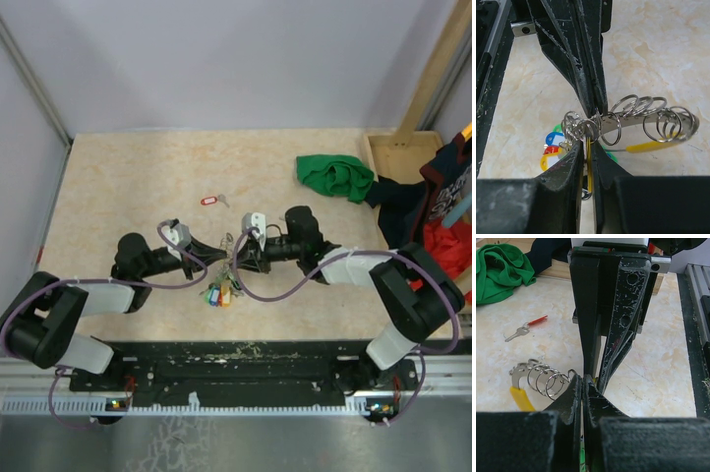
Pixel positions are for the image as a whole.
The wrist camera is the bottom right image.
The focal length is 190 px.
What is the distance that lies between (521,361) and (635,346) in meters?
0.22

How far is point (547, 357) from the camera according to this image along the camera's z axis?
34.3 centimetres

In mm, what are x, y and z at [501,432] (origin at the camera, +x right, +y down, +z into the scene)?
(-16, 13, 32)

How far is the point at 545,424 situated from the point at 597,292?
0.431 feet

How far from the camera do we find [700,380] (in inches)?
14.11

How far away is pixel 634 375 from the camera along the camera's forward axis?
1.095ft

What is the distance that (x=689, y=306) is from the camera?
0.52 m

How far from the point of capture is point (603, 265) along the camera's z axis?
0.14m

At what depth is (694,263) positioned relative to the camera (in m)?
0.66

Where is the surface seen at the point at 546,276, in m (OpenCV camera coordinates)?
(-0.134, -0.227, 0.540)

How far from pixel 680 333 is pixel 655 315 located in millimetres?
73

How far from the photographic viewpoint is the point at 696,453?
0.104 feet

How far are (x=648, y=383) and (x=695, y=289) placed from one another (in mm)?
373

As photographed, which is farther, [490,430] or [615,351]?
[615,351]

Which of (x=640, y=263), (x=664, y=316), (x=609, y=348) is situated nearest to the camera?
(x=640, y=263)

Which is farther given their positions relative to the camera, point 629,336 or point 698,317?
point 698,317

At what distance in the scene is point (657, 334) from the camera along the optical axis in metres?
0.41
